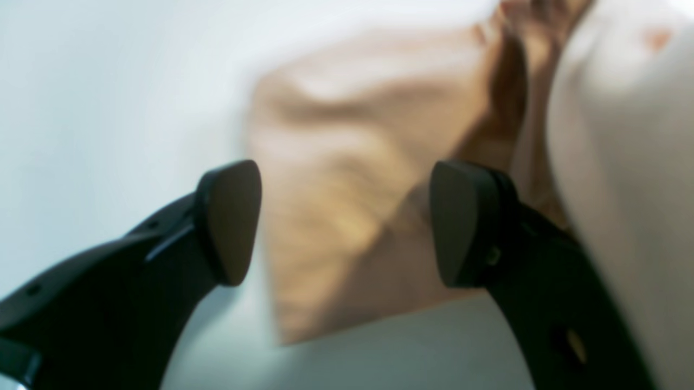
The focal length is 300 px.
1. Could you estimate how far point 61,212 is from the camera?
6.0 inches
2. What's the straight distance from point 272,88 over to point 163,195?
3.1 inches
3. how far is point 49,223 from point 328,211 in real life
5.8 inches
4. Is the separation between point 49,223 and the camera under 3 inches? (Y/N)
N
